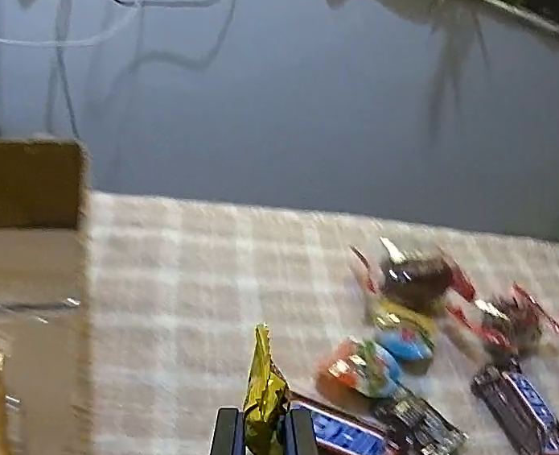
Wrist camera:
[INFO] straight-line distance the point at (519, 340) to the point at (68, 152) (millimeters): 305
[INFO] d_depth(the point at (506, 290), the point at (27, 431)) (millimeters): 178
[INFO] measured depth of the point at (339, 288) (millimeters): 317
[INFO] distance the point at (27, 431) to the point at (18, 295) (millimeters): 87
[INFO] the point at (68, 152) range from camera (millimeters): 275
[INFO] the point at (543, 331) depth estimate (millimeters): 328
